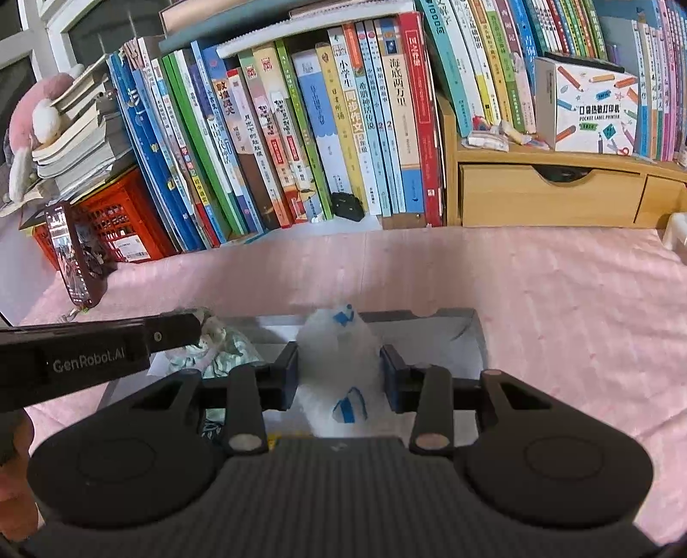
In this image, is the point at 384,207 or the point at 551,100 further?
the point at 384,207

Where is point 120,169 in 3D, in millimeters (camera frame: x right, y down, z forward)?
(-272, -129, 316)

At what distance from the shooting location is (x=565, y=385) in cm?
18.0

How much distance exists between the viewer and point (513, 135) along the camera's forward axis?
273mm

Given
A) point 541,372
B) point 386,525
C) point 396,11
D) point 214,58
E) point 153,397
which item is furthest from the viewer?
point 214,58

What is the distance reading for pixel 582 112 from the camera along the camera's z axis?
22.2 cm

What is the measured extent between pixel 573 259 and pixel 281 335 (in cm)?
29.0

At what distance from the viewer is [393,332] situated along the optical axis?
23.0 cm

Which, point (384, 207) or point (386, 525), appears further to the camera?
point (384, 207)

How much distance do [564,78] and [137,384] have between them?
1.636ft

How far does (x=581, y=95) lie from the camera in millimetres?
210

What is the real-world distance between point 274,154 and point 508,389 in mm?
346

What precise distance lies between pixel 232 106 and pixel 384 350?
1.021 ft

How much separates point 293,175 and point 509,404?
34.7cm

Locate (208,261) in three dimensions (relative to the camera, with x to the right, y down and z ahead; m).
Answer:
(-0.167, -0.015, 0.384)

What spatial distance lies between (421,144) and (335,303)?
18.1 centimetres

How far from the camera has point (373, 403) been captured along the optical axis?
0.382 feet

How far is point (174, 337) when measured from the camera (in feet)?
0.53

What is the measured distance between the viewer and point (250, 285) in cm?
33.4

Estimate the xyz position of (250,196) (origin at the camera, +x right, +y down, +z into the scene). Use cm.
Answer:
(-11.1, -9.5, 38.2)

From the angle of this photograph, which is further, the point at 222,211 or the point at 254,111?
the point at 222,211

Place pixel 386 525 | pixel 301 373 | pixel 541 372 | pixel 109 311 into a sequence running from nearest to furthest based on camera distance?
pixel 386 525 → pixel 301 373 → pixel 541 372 → pixel 109 311

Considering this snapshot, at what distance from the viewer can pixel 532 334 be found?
218 millimetres
